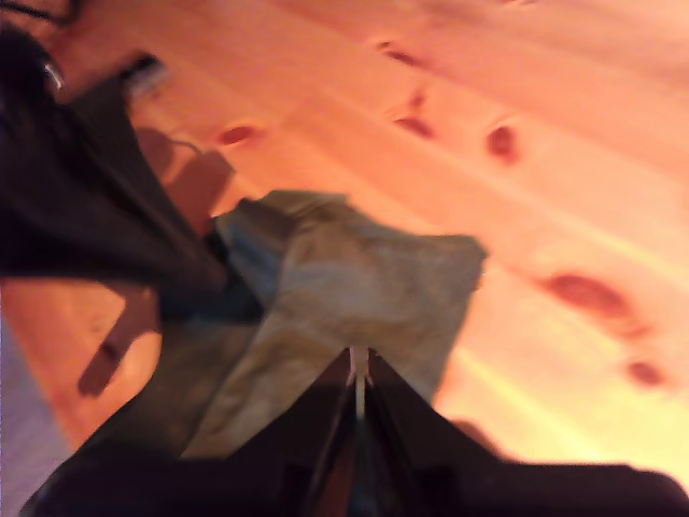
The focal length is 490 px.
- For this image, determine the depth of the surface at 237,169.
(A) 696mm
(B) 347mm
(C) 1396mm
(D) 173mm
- B
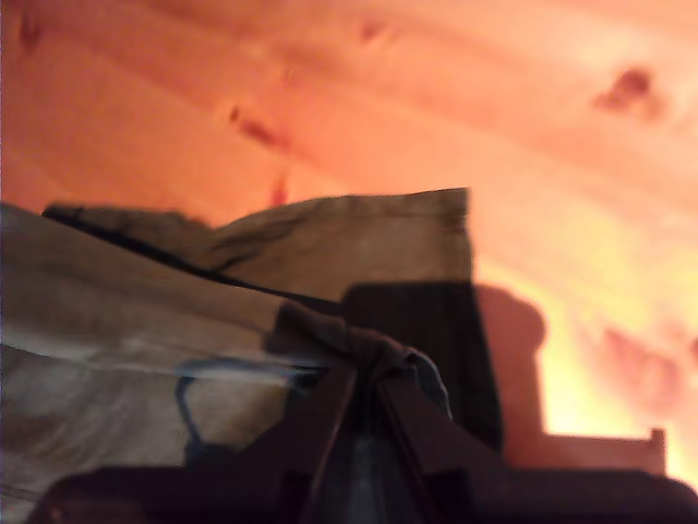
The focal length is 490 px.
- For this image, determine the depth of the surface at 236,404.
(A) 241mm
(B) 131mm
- A
